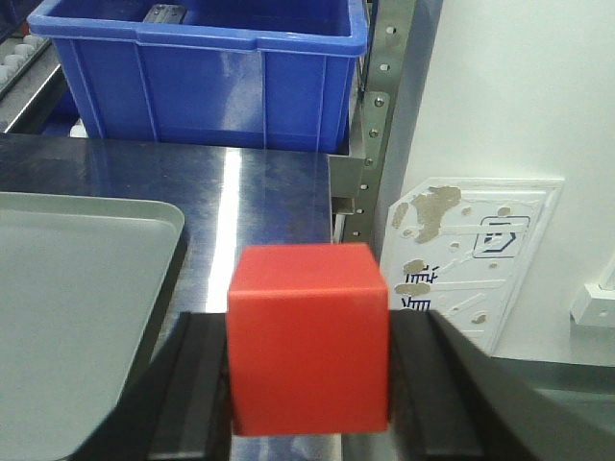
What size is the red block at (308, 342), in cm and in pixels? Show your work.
Physical size ≈ 4.3 cm
Edges: (305, 245), (311, 434)
Apparent size = √((311 - 305)² + (434 - 245)²) = 189 px
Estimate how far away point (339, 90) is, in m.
0.54
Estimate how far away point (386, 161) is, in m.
0.93
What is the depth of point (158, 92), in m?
0.55
